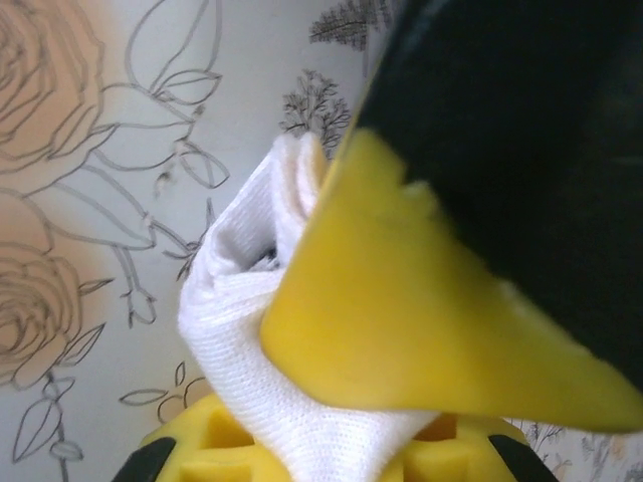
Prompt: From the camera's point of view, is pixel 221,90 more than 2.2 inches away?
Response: yes

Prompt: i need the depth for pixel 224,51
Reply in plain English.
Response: Relative to the camera, pixel 224,51 sits at a depth of 3.1 inches.

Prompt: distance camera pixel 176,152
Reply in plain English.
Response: Seen from the camera, pixel 176,152 lies at a depth of 3.0 inches.

